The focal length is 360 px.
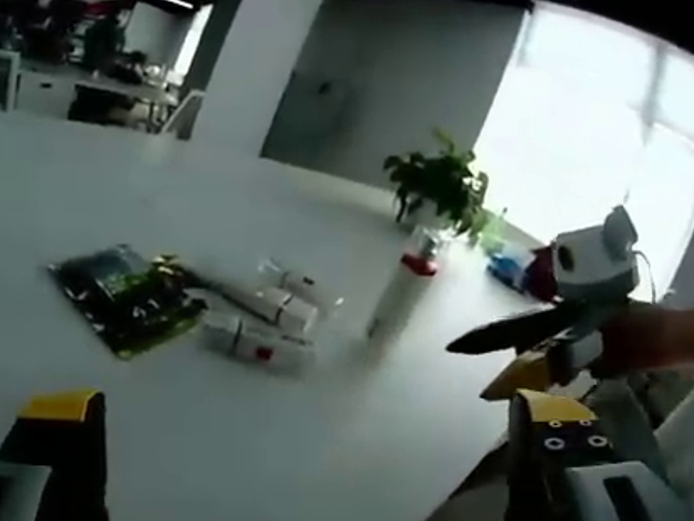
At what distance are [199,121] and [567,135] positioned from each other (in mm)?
2877

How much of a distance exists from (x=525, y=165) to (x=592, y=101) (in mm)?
751

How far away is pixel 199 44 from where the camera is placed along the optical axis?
8.494 ft

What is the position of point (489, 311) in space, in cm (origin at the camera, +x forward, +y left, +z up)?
(78.0, -33.5, -12.2)

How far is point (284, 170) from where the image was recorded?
4.136 ft

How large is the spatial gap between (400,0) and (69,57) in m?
3.76

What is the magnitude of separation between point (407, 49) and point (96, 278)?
331.0 cm

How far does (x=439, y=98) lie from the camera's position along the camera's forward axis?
2687 mm

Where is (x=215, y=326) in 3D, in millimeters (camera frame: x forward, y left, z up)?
(323, 125, -66)

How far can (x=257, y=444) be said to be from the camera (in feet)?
0.81

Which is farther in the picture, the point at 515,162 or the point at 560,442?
the point at 515,162

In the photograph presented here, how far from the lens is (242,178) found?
3.033ft

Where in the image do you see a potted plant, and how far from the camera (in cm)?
[444,184], 108.7 cm

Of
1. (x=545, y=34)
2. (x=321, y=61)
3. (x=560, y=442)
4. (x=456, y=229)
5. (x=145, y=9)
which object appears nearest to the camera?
(x=560, y=442)

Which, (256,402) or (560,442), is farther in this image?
(256,402)

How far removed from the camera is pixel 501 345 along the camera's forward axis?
0.32 m

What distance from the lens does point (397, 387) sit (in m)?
0.39

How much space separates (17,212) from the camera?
1.047ft
